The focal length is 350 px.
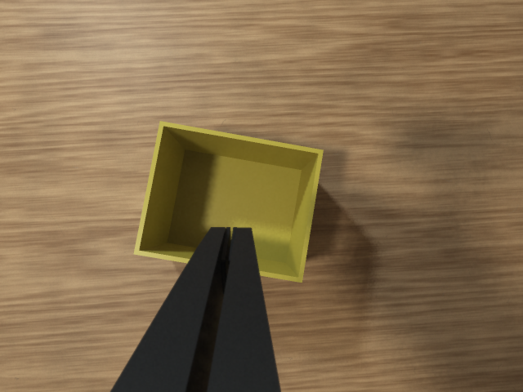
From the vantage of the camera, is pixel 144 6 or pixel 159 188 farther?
pixel 144 6

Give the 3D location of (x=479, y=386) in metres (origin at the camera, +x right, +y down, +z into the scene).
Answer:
(0.168, 0.146, 0.270)

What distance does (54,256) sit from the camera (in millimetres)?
266

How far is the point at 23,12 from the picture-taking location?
0.912 feet

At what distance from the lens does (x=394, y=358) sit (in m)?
0.269

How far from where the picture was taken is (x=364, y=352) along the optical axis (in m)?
0.268

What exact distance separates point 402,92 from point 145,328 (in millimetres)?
274

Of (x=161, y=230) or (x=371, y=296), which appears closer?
(x=161, y=230)

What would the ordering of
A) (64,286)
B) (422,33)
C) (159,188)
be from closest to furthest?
1. (159,188)
2. (64,286)
3. (422,33)

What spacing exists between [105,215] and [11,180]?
77 millimetres

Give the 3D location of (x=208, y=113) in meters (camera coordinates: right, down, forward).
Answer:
(-0.042, -0.065, 0.277)

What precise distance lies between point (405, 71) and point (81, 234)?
28.7 centimetres

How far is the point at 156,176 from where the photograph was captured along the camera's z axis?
0.206 m

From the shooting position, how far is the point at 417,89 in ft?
0.933

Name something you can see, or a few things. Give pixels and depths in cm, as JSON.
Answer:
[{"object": "bin", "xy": [229, 195], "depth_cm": 27.0}]

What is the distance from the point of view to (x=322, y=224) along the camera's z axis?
274 mm

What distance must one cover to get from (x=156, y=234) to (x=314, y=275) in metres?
0.123

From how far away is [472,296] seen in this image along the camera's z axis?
27.4 cm
